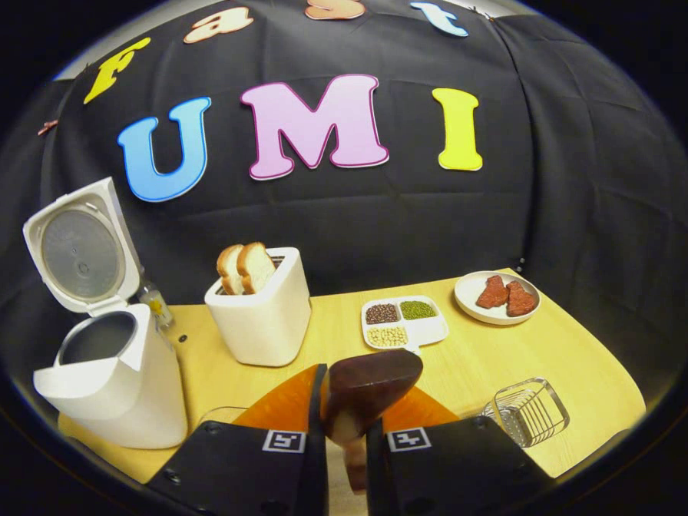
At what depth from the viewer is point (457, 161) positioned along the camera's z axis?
609mm

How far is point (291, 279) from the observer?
418 mm

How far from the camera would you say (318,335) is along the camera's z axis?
17.96 inches

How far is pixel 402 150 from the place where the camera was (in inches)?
22.82

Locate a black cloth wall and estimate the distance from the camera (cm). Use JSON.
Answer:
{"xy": [388, 221], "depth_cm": 64.8}

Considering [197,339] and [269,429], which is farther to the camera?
[197,339]

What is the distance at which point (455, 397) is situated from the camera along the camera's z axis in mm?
272

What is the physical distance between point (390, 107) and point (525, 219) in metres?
0.643

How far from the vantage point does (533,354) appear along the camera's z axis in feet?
0.975

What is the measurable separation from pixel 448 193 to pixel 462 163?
11.9 centimetres

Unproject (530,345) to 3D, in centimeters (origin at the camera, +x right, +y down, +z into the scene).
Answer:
(33.6, 17.7, 31.9)

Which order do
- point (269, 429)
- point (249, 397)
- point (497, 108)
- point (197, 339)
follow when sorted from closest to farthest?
point (269, 429), point (249, 397), point (197, 339), point (497, 108)

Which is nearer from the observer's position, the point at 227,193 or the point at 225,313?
the point at 225,313

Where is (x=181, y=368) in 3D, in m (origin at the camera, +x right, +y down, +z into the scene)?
(-0.322, 0.249, 0.363)

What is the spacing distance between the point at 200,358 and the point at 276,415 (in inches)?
17.32

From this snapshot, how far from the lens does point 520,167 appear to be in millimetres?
636

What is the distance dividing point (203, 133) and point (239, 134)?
10.6 cm

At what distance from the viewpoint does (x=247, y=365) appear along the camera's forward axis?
384mm
